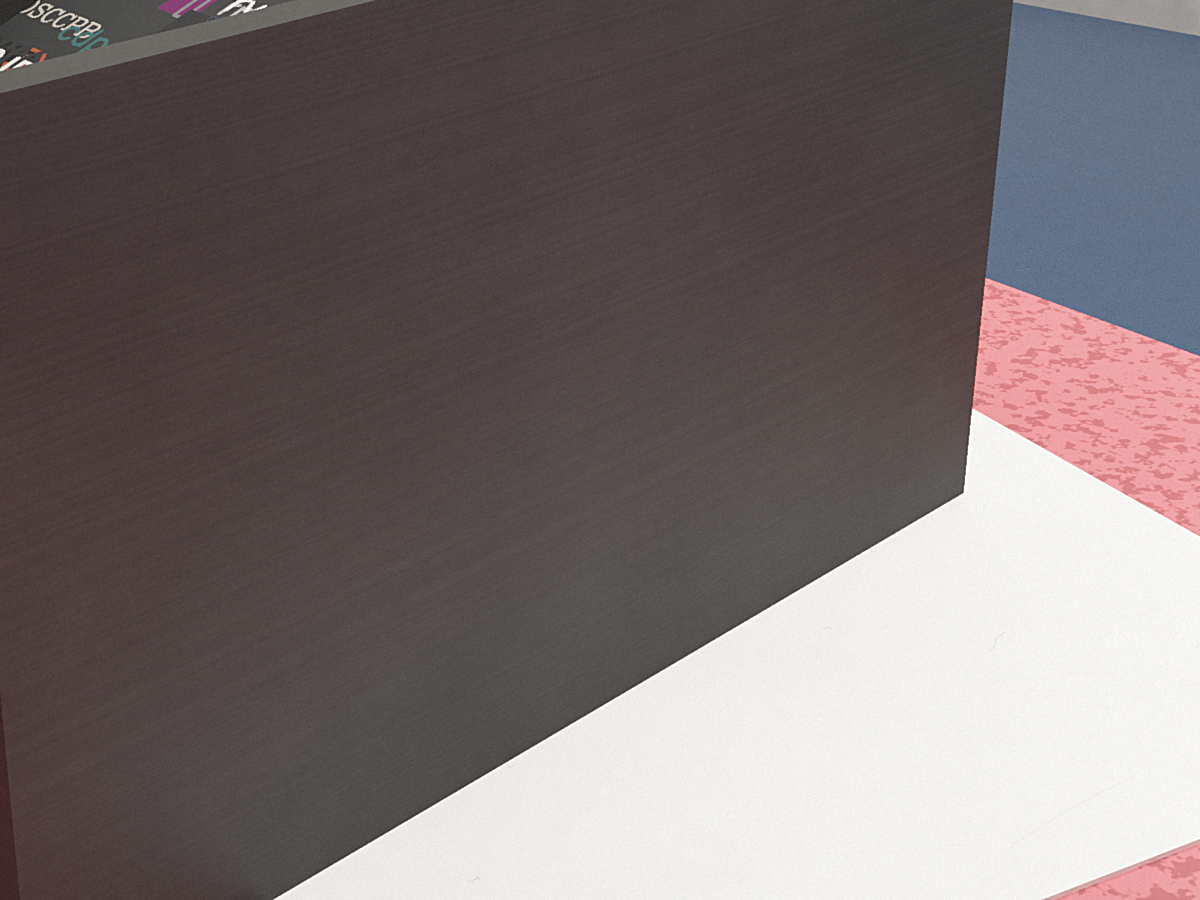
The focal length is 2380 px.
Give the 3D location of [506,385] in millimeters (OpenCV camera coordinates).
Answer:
(-18, -13, 466)

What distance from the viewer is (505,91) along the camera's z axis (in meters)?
0.44

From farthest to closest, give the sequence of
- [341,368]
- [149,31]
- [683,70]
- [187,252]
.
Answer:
[149,31] > [683,70] > [341,368] > [187,252]

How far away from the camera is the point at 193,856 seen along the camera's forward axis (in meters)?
0.44

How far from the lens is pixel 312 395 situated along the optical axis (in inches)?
16.71

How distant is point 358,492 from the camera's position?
1.450 feet

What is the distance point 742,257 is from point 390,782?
136mm

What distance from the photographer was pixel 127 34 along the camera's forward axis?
1.710 ft

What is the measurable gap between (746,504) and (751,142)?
88 millimetres

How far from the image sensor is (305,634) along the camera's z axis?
1.451 ft

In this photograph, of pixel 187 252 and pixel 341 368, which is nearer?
pixel 187 252

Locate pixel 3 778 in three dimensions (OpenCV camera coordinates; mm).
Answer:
(-99, 55, 397)

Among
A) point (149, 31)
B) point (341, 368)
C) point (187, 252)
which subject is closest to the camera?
point (187, 252)

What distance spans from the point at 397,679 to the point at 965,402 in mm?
206

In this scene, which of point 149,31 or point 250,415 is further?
point 149,31

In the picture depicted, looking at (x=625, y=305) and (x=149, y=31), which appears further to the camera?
(x=149, y=31)

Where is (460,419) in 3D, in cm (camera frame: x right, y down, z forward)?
(-2.7, -0.6, 45.8)

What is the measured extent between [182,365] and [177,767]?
0.08 m

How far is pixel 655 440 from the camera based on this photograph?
51.1cm

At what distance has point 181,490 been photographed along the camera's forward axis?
1.334 feet

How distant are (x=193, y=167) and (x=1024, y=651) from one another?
0.25 metres

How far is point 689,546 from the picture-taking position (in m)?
0.53

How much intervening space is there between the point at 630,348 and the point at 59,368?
14.8 centimetres
